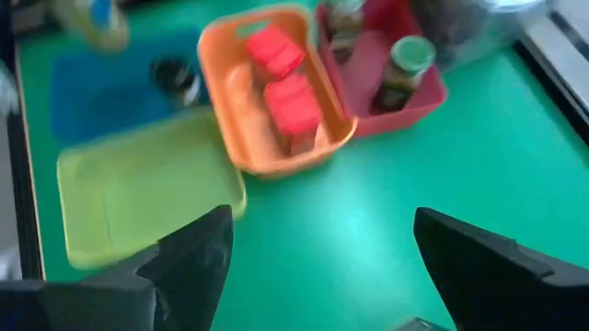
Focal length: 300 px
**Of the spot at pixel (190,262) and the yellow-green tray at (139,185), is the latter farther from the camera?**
Yes.

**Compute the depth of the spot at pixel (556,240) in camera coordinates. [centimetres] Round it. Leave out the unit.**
37

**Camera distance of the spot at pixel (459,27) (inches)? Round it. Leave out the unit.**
15

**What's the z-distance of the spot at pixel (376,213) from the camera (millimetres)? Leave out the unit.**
381

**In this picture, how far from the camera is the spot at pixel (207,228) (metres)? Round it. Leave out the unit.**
0.08

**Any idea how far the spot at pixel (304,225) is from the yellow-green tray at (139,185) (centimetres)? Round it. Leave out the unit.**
22

